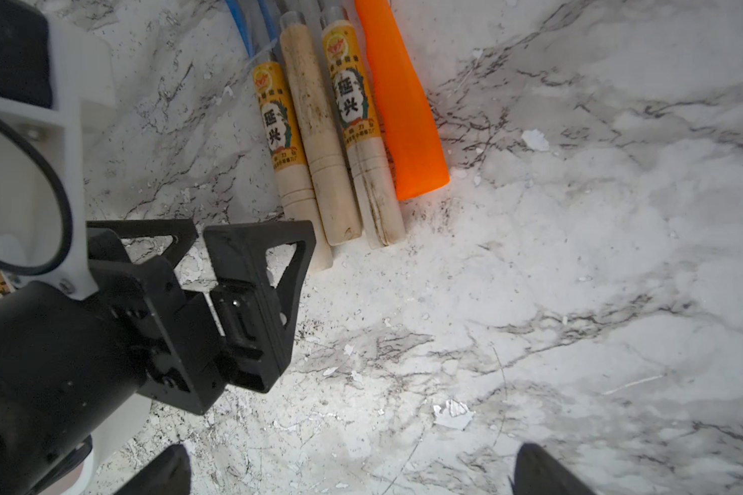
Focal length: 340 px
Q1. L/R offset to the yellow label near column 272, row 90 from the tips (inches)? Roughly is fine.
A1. left 2 in

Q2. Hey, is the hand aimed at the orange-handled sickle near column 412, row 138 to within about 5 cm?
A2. no

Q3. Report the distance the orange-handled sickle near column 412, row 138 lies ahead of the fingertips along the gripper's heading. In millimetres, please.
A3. around 146 mm

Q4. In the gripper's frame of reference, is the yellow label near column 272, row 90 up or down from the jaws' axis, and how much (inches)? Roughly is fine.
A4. up 4 in

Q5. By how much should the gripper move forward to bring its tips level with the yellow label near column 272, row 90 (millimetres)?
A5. around 177 mm

